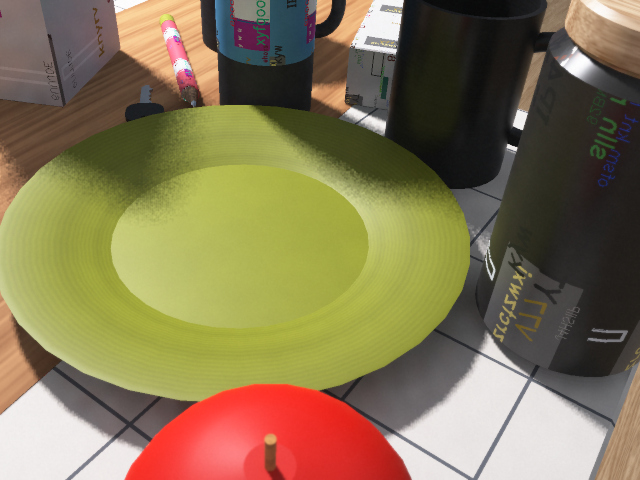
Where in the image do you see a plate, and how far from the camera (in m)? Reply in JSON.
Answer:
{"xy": [232, 252], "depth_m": 0.296}

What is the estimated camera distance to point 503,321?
25.5 centimetres

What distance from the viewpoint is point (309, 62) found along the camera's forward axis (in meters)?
0.388

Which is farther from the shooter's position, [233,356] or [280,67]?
[280,67]

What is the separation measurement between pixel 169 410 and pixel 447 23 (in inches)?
8.38

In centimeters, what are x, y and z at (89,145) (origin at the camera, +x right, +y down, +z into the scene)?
(-12.3, -5.0, 33.7)

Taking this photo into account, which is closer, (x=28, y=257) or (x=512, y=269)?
(x=512, y=269)

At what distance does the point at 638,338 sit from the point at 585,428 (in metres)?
0.039

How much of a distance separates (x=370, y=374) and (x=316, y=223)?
9.2 centimetres

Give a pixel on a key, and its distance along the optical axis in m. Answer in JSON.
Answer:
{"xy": [143, 106], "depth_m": 0.400}

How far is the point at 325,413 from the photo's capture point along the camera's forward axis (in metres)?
0.154

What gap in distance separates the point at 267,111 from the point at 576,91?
21.6 cm

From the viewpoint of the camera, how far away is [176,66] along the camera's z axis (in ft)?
1.414

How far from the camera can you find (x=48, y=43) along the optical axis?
37.2 centimetres

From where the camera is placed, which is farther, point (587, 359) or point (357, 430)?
point (587, 359)

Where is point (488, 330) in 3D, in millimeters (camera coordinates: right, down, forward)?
(73, 39, 273)

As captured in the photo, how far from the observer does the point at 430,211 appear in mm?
313

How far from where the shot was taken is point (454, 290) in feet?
0.874

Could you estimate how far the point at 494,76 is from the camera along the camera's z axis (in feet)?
1.028
